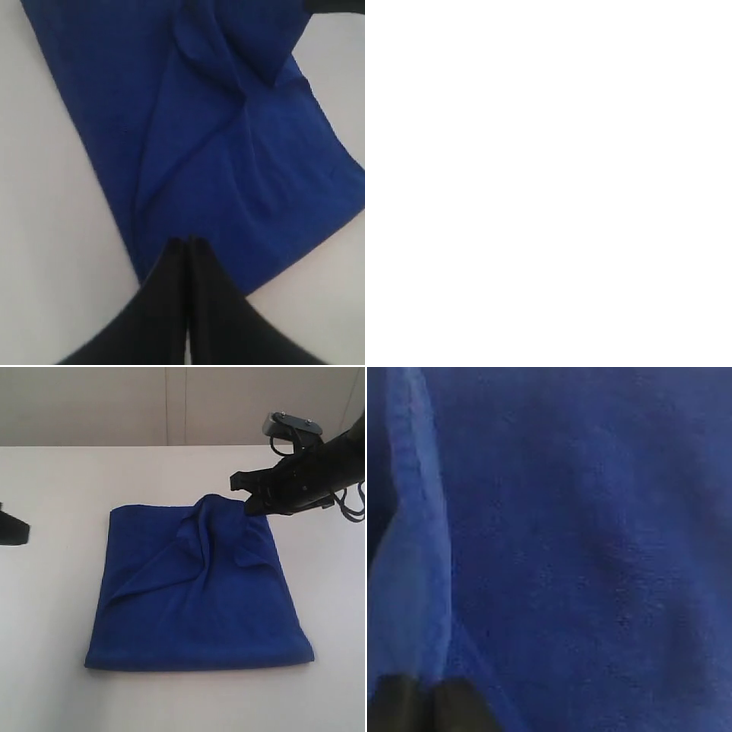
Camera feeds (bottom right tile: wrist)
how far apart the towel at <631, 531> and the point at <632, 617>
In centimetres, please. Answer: Close to 2.2 centimetres.
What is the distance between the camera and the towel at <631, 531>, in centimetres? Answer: It's 20.8 centimetres away.
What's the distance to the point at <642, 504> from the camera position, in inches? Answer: That's 8.2 inches.
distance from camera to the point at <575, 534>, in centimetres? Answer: I'd say 21.1 centimetres.
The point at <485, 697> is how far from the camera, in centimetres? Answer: Depth: 20.0 centimetres.
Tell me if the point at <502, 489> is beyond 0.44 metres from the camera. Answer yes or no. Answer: No
